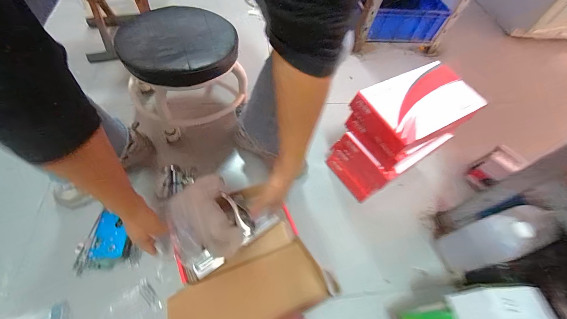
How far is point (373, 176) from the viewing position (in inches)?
23.72

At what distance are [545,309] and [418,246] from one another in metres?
0.242

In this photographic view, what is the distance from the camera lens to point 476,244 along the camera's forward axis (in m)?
0.540

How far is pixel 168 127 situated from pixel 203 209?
0.295 meters

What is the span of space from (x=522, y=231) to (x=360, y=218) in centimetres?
32.8

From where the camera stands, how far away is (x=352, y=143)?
603 mm

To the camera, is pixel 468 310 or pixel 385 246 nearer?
pixel 468 310

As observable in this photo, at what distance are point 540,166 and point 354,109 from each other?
35.5cm

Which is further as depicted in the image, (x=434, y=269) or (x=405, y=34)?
(x=405, y=34)

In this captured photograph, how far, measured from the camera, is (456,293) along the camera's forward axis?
1.475 ft

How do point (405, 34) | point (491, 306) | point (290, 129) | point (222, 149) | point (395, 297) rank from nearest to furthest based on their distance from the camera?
point (290, 129) < point (491, 306) < point (395, 297) < point (222, 149) < point (405, 34)

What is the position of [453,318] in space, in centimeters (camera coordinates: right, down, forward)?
(29.7, 27.7, 44.5)

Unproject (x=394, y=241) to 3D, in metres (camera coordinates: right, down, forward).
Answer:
(0.290, 0.216, 0.666)

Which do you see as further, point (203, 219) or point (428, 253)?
point (428, 253)

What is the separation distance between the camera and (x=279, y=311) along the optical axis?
44.8cm

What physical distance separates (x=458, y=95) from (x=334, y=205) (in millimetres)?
387

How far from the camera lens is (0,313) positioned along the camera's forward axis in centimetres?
49.1

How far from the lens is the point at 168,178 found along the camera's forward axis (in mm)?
662

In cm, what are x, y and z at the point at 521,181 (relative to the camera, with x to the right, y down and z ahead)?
(49.6, 4.5, 53.0)

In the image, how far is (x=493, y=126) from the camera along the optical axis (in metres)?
1.860

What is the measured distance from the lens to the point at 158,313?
51.8 centimetres

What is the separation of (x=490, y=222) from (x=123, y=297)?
76.9 centimetres

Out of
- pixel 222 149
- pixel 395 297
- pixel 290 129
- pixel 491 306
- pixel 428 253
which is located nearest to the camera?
pixel 290 129
